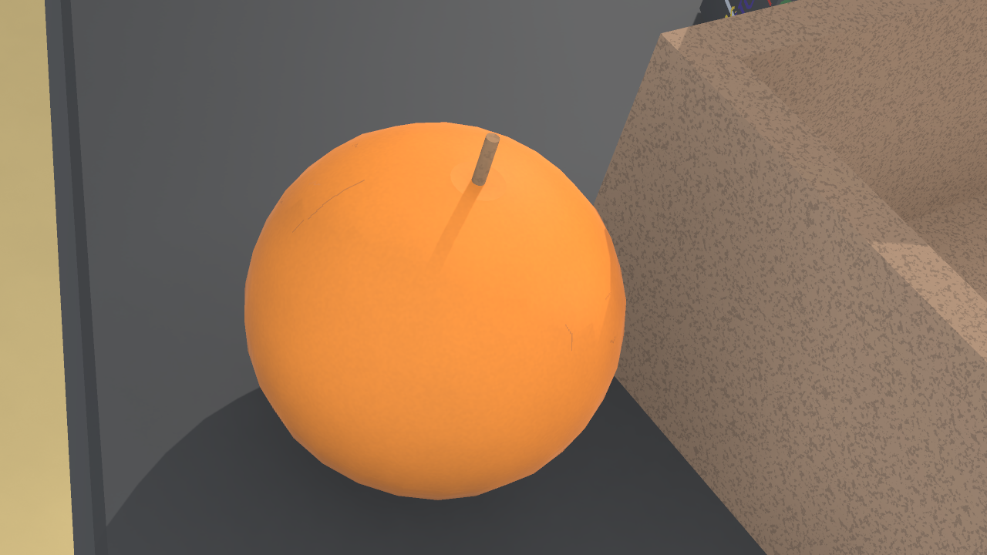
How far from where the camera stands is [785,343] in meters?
0.375

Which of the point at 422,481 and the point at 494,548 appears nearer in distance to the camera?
the point at 422,481

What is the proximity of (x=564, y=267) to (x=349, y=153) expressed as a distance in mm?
45

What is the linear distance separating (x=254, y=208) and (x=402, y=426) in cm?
10.1

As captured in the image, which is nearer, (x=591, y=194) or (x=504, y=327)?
(x=504, y=327)

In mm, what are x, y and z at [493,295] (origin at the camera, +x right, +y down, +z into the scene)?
(0, 3, 340)

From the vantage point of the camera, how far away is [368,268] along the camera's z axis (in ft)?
1.118

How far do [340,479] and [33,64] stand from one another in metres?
1.069

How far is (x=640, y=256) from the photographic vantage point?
15.89 inches

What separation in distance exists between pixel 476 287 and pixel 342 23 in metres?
0.161

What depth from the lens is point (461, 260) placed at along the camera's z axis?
1.118 feet

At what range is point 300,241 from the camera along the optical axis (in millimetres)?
350

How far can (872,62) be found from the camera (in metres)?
0.415

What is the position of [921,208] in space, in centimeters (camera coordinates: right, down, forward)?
(10.3, -1.7, 48.0)

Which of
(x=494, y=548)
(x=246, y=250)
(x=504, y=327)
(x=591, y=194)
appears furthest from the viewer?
(x=591, y=194)

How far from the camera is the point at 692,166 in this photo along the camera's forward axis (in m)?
0.384

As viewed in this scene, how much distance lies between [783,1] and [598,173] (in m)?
0.063

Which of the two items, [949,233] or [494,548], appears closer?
[494,548]

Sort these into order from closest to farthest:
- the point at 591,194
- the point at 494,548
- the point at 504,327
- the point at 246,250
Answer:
1. the point at 504,327
2. the point at 494,548
3. the point at 246,250
4. the point at 591,194

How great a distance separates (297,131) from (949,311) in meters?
0.168

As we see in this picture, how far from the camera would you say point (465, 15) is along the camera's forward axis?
500mm

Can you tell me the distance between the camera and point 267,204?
431mm

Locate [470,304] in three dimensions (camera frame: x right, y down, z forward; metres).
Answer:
(-0.004, 0.005, 0.339)
